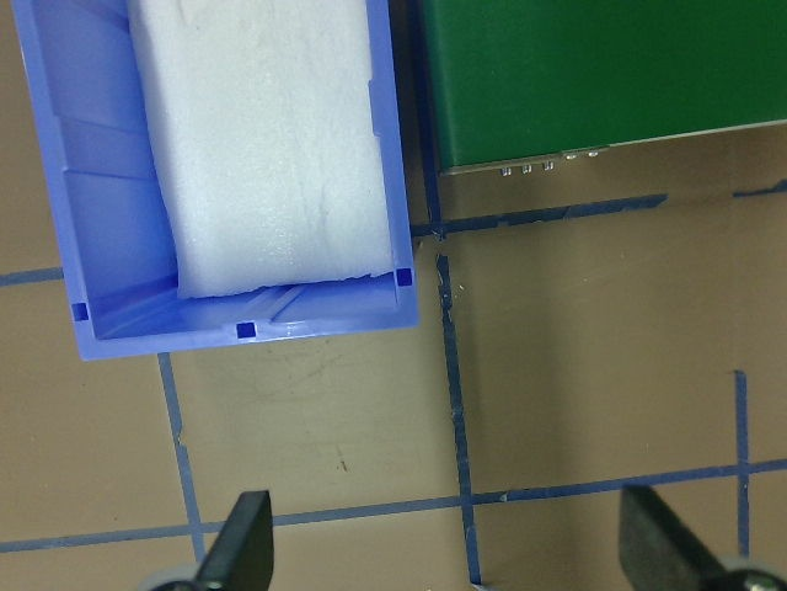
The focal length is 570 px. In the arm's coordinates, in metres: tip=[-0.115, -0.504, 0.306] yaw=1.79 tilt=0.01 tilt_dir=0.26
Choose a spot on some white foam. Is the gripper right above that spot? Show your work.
White foam: at (255, 85)
Spot straight below the gripper: (414, 321)
Offset right in the image ~ -0.109 m
Offset up in the image ~ 0.178 m
Image right, in the arm's axes = (cos(yaw), sin(yaw)) = (cos(1.79), sin(1.79)) = (-0.217, 0.976)
Image up, in the arm's axes = (-sin(yaw), cos(yaw)) = (-0.976, -0.217)
Move = offset right * image right + offset up * image up = -0.109 * (-0.217, 0.976) + 0.178 * (-0.976, -0.217) = (-0.150, -0.145) m
Target = tip + move = (-0.115, -0.504) + (-0.150, -0.145) = (-0.265, -0.649) m
Distance to move = sqrt((-0.150)**2 + (-0.145)**2) = 0.209 m
Lined up (within 0.02 m)? 0.209 >= 0.02, so no
